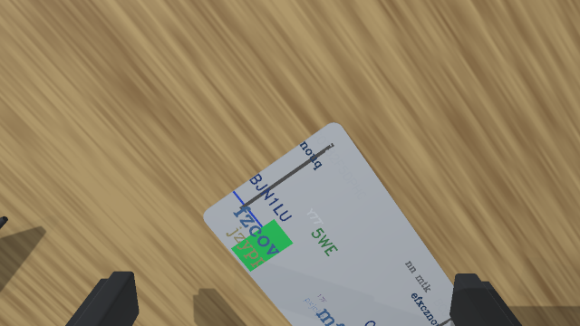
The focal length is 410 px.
Check which is nearer my gripper tips — the card or the spot at pixel <345, 28>.
(a) the spot at pixel <345, 28>
(b) the card
(b)
Tell me the gap between the fingertips and the spot at pixel <310, 21>.
(a) 3.2cm
(b) 12.0cm
(c) 5.0cm
(d) 7.7cm
(d)
If the end effector travels 1cm straight along where it's pointed, does it stop short of the spot at pixel <215, 158>?
(a) No
(b) Yes
(b)
What left-right and up-down translation of the end effector aligns it with the spot at pixel <215, 158>, leaving depth alone?
(a) left by 2.5cm / up by 3.0cm
(b) left by 2.5cm / down by 3.0cm
(c) right by 2.5cm / down by 3.0cm
(d) right by 2.5cm / up by 3.0cm
(a)
